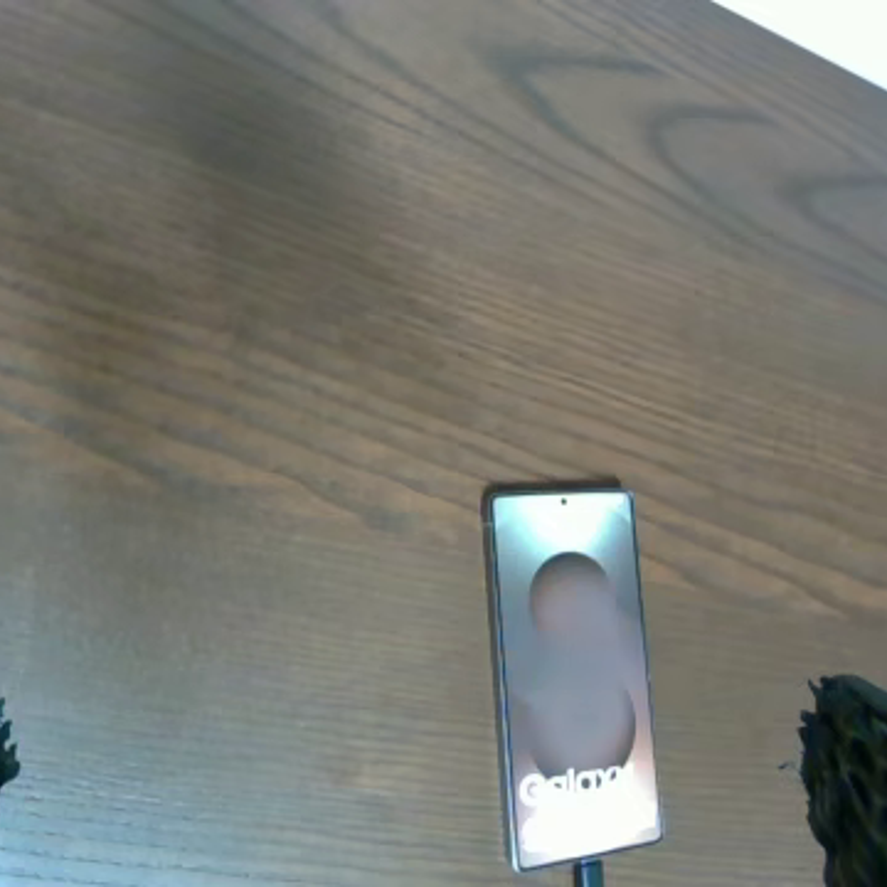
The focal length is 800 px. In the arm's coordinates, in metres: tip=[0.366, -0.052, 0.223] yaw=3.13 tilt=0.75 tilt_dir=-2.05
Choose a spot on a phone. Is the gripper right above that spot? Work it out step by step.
Phone: at (580, 779)
Where the gripper would land: (145, 643)
Error right in the picture ≈ 0.188 m
Error up in the picture ≈ -0.060 m
Picture right, in the arm's axes = (cos(yaw), sin(yaw)) = (cos(3.13), sin(3.13)) = (-1.000, 0.012)
Picture up, in the arm's axes = (-sin(yaw), cos(yaw)) = (-0.012, -1.000)
Move = error right × picture right + error up × picture up = 0.188 × (-1.000, 0.012) + (-0.060) × (-0.012, -1.000) = (-0.187, 0.062) m
Goal = tip + move = (0.366, -0.052) + (-0.187, 0.062) = (0.179, 0.010) m
Distance to move = √((-0.187)² + 0.062²) = 0.197 m
Lined up (within 0.02 m)? 0.197 ≥ 0.02, so no
